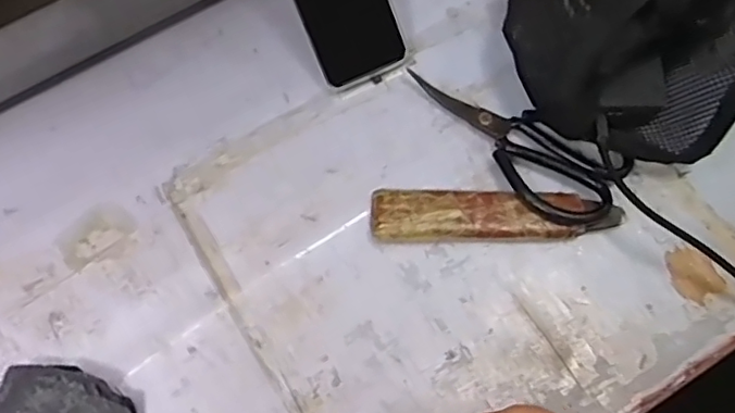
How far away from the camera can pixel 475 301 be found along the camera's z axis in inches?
18.36

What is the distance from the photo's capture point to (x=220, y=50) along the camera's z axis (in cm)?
54.8

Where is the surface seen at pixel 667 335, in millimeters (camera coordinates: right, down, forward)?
(218, 94, 456)

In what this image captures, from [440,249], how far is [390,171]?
0.076 metres

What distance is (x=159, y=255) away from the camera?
484 millimetres

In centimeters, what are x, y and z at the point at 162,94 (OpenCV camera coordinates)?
(-17.6, -9.7, 53.8)

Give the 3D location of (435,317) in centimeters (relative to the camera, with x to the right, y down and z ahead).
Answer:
(5.0, 8.3, 46.4)

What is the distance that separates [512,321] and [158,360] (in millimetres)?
263

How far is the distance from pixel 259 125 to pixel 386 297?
6.99 inches

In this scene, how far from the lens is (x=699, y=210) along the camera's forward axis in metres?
0.483

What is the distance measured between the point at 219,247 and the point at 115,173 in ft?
0.363

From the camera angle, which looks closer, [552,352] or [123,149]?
[552,352]

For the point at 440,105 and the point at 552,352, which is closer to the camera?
the point at 552,352

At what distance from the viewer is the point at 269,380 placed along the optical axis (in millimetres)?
453

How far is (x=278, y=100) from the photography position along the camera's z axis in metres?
0.530

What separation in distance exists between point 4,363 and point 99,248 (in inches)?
4.11

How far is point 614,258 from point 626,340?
61 mm

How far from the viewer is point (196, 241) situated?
48.7 cm

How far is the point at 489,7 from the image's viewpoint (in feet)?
1.796

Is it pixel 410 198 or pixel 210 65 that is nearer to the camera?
pixel 410 198

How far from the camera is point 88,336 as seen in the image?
18.30 inches
